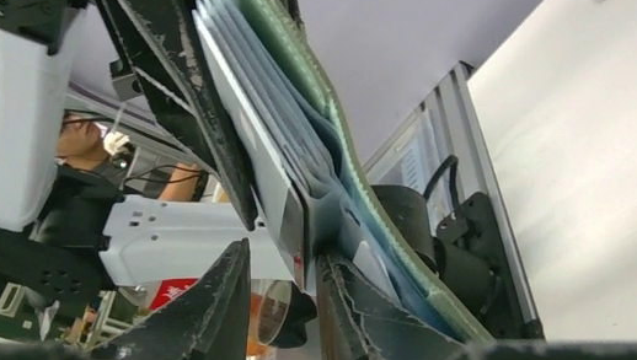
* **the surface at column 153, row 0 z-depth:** 15cm
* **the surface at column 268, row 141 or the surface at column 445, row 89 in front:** The surface at column 268, row 141
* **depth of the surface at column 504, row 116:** 55cm
